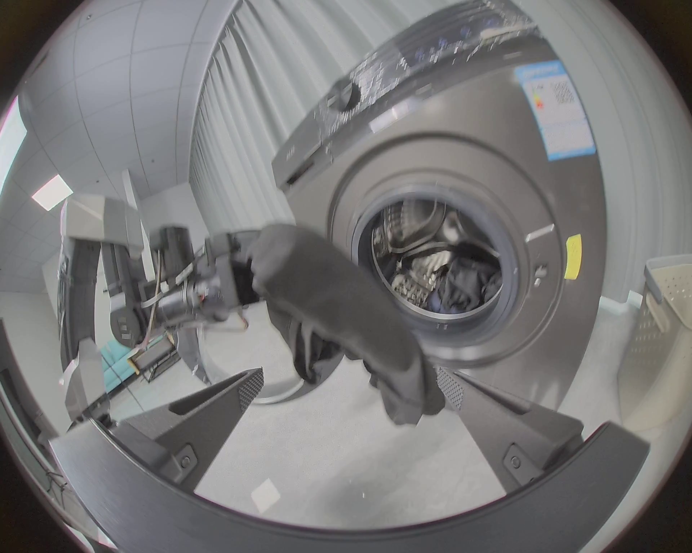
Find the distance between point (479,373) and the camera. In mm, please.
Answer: 317
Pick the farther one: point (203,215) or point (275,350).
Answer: point (203,215)
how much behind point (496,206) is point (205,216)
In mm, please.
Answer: 2917
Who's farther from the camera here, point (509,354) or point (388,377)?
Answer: point (509,354)
